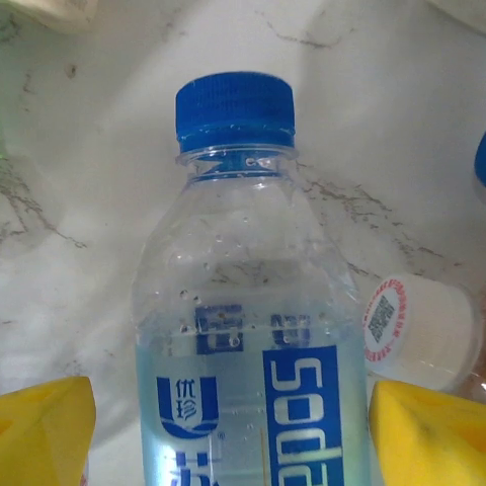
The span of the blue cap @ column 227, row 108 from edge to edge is 17 millimeters.
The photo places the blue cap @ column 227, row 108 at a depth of 98 millimeters.
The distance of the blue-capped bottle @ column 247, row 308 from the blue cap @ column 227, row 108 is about 49 millimeters.
